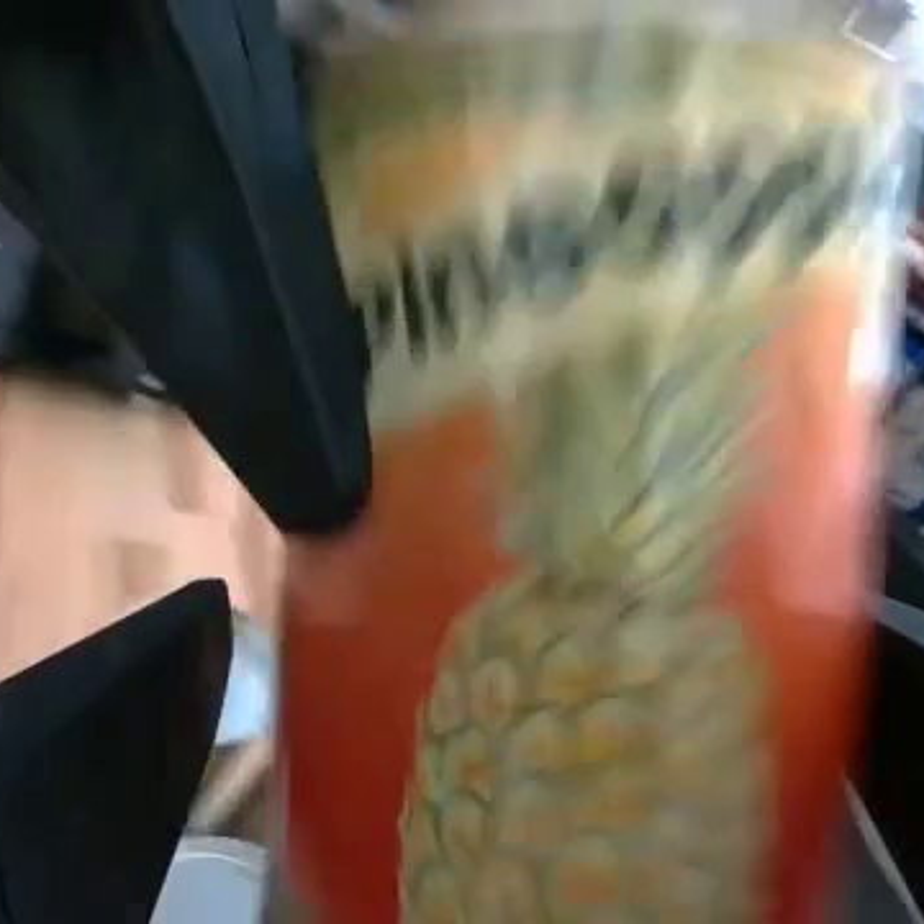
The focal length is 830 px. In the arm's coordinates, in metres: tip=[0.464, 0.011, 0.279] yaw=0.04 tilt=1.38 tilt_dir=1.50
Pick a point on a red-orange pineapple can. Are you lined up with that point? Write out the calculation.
Red-orange pineapple can: pixel (583, 514)
Spot straight below the gripper: (528, 606)
Error right in the picture ≈ -0.011 m, after correcting for the viewing angle (in raw pixels, the point is right of the landing spot)
Error up in the picture ≈ -0.015 m, after correcting for the viewing angle (in raw pixels, the point is above the landing spot)
Picture right, in the arm's axes = (cos(yaw), sin(yaw)) = (cos(0.04), sin(0.04)) = (0.999, 0.040)
Picture up, in the arm's axes = (-sin(yaw), cos(yaw)) = (-0.040, 0.999)
Move = error right × picture right + error up × picture up = -0.011 × (0.999, 0.040) + (-0.015) × (-0.040, 0.999) = (-0.010, -0.015) m
Goal = tip + move = (0.464, 0.011) + (-0.010, -0.015) = (0.454, -0.004) m
Distance to move = √((-0.010)² + (-0.015)²) = 0.018 m
Lined up (within 0.02 m)? 0.018 < 0.02, so yes
